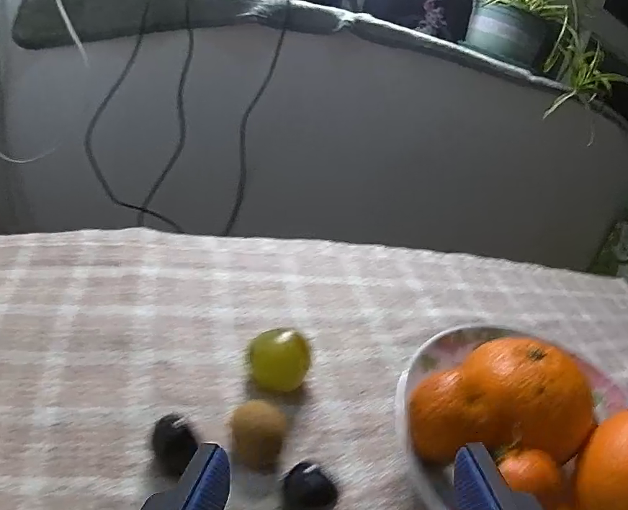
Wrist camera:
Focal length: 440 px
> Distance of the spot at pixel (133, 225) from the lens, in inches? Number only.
22.8
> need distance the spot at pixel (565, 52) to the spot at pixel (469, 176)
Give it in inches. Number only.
10.5
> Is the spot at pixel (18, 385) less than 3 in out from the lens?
no
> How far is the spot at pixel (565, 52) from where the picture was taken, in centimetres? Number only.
52.3
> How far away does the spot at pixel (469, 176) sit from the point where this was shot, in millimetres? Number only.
698
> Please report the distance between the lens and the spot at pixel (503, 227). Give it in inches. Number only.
30.6
